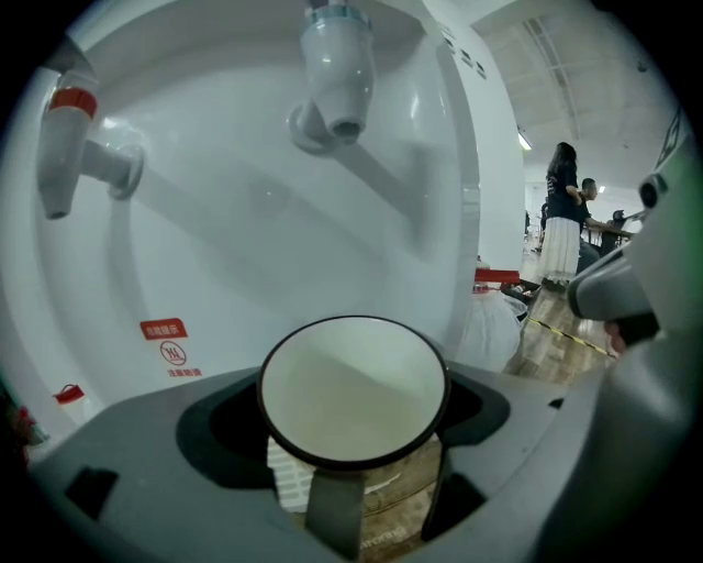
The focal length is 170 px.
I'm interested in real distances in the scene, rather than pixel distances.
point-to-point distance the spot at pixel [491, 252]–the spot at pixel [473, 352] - 50.0 centimeters
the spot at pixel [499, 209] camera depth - 50.3 centimeters
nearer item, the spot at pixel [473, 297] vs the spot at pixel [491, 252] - the spot at pixel [473, 297]
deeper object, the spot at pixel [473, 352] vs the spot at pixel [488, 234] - the spot at pixel [488, 234]
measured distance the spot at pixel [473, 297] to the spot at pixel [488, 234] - 41.6 centimeters
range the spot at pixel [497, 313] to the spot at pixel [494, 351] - 7.9 centimeters
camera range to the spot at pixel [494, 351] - 25.5 centimeters
